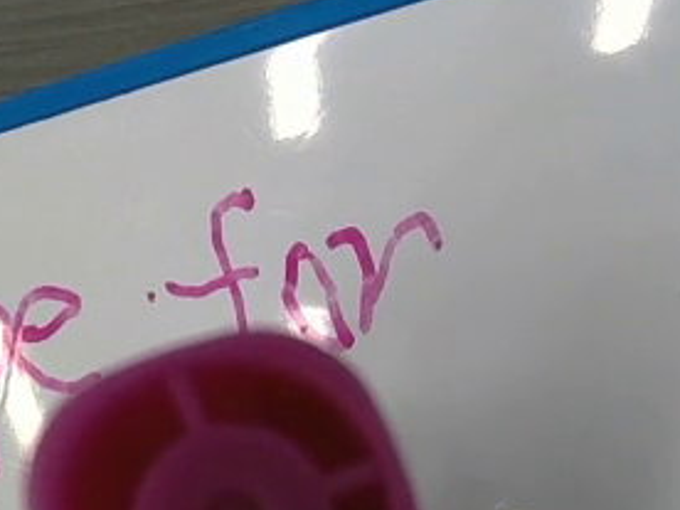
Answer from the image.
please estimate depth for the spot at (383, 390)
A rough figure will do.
roughly 18 centimeters
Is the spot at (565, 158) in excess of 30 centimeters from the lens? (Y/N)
N
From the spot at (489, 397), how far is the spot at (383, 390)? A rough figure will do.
roughly 2 centimeters
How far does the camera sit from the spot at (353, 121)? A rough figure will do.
roughly 18 centimeters
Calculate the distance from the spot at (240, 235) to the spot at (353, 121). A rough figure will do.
roughly 3 centimeters
